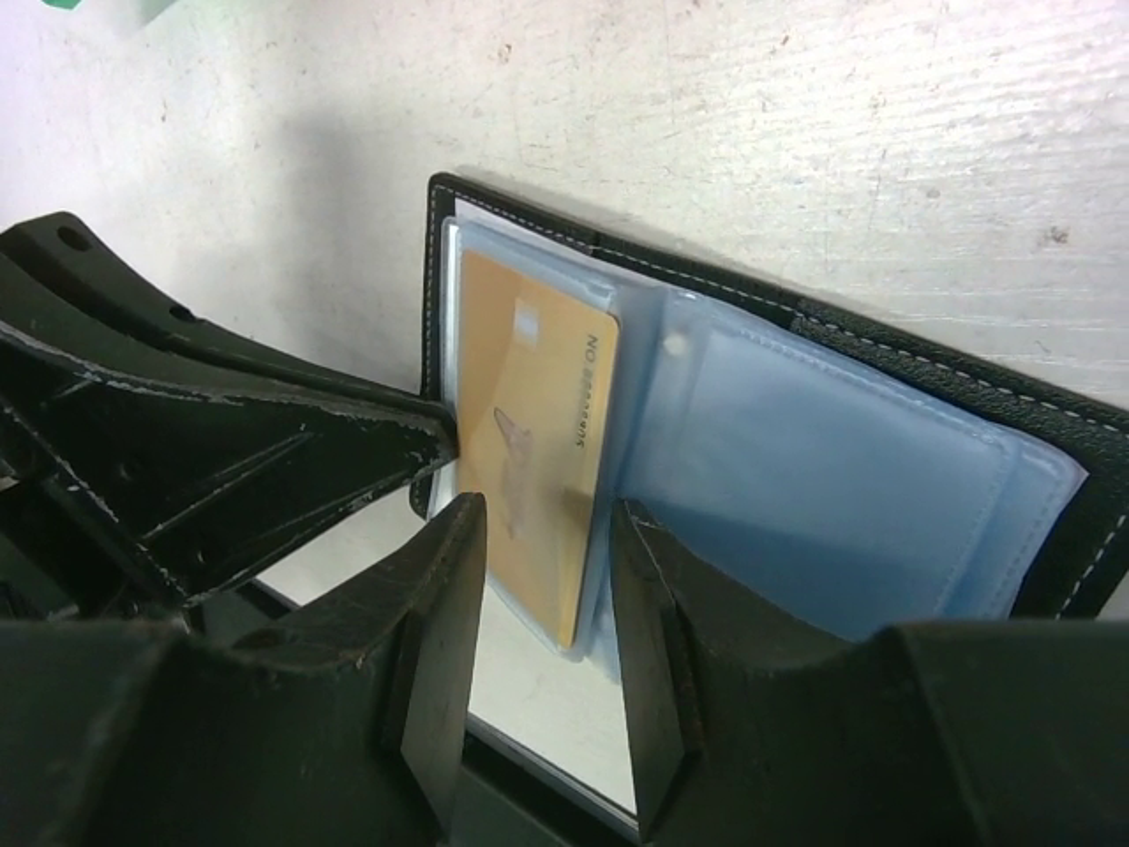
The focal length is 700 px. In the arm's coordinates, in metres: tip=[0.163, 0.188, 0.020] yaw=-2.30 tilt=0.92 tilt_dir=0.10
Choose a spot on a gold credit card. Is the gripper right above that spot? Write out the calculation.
Gold credit card: at (535, 348)
Spot straight below the gripper: (573, 497)
Error right in the picture ≈ -0.012 m
Error up in the picture ≈ 0.033 m
Picture right, in the arm's axes = (cos(yaw), sin(yaw)) = (cos(-2.30), sin(-2.30)) = (-0.666, -0.746)
Picture up, in the arm's axes = (-sin(yaw), cos(yaw)) = (0.746, -0.666)
Move = error right * picture right + error up * picture up = -0.012 * (-0.666, -0.746) + 0.033 * (0.746, -0.666) = (0.033, -0.013) m
Goal = tip + move = (0.163, 0.188) + (0.033, -0.013) = (0.196, 0.175) m
Length of the move = sqrt(0.033^2 + (-0.013)^2) = 0.035 m
Lined up (within 0.02 m)? 0.035 >= 0.02, so no
